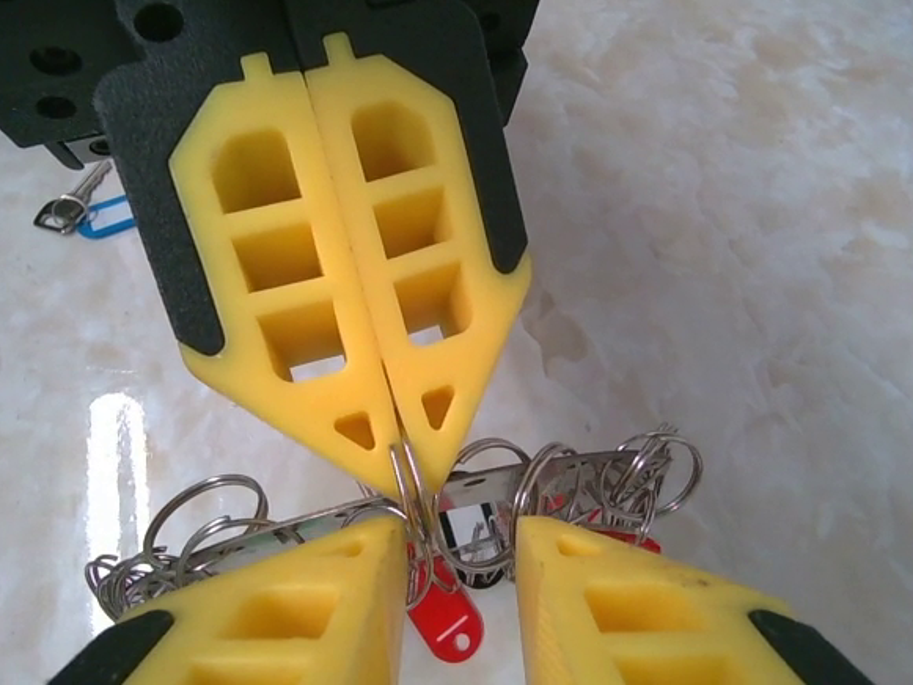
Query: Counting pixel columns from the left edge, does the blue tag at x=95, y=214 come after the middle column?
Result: No.
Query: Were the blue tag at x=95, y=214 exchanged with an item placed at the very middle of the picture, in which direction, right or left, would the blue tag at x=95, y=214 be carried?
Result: Right.
